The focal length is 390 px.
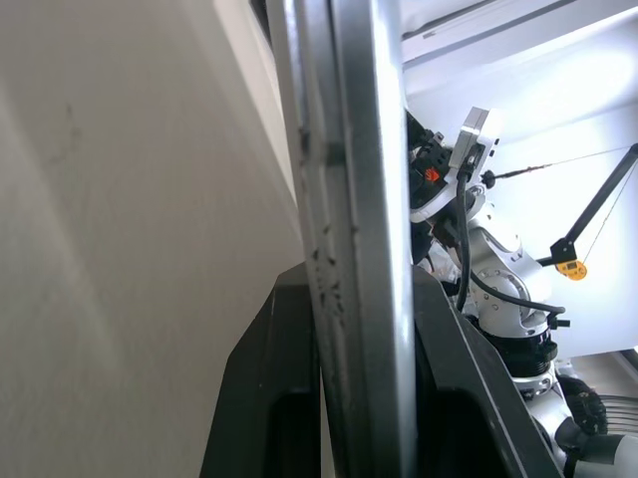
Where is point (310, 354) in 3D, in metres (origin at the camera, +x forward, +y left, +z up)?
(0.063, 0.001, -0.019)

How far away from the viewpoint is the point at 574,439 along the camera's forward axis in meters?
0.380

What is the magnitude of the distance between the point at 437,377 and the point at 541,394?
0.415m

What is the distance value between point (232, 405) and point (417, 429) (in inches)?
1.14

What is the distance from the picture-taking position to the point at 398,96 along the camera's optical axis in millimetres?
56

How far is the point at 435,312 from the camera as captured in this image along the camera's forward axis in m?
0.070

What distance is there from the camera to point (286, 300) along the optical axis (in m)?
0.071

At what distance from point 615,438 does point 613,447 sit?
0.45 inches

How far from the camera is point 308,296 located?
0.072 metres

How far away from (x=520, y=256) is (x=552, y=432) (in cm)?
18.3

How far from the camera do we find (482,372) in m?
0.062

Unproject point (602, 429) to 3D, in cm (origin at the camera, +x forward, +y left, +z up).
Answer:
(38.9, -28.9, -19.4)

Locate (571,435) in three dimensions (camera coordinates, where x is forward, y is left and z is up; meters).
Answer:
(0.381, -0.252, -0.196)

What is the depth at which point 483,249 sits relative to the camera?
348 millimetres

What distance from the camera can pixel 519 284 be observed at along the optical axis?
350mm

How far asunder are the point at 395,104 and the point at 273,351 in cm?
4.2

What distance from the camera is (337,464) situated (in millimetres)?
65
